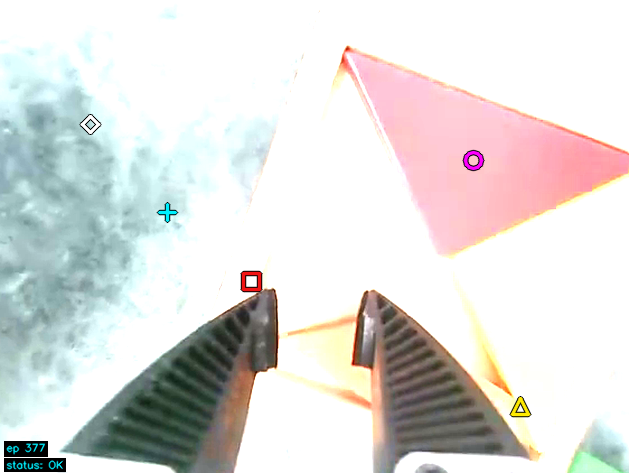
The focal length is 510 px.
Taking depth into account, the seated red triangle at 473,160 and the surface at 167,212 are 9.3 cm apart.
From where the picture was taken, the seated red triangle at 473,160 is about 15.1 cm away.
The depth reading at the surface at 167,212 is 15.4 cm.
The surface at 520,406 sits 15.9 cm from the camera.
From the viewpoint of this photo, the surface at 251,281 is 15.5 cm away.
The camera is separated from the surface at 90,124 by 15.0 cm.
